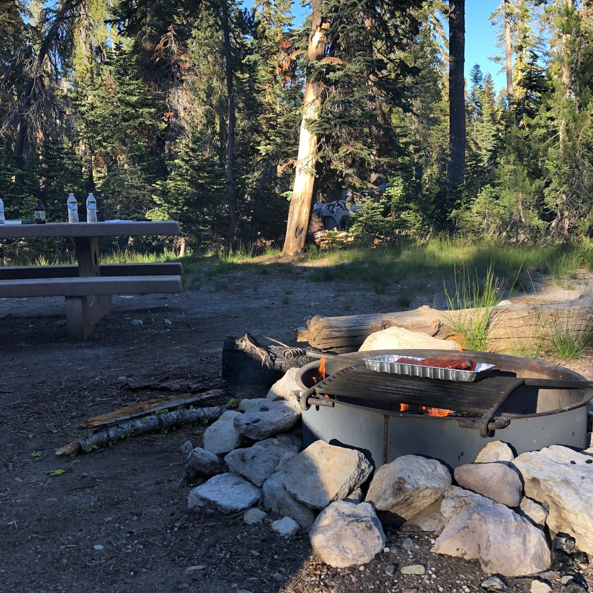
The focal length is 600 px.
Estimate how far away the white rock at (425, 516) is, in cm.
236.7
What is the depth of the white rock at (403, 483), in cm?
235.7
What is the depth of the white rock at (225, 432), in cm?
293.2
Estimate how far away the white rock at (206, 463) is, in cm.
272.5
